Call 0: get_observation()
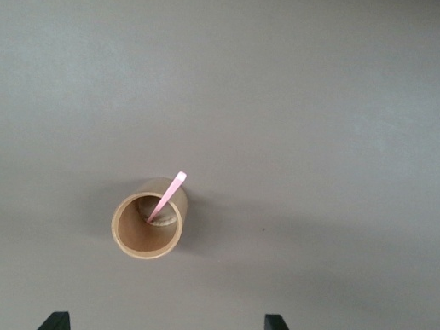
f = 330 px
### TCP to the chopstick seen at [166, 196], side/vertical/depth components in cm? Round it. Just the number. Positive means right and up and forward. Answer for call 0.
[-2, +4, +20]

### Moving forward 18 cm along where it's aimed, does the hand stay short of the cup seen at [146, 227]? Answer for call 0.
yes

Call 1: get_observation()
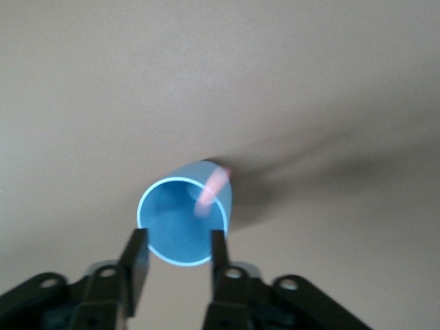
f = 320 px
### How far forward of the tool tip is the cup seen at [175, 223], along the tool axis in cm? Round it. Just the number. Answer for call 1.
15

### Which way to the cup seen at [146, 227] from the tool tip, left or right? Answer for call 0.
left

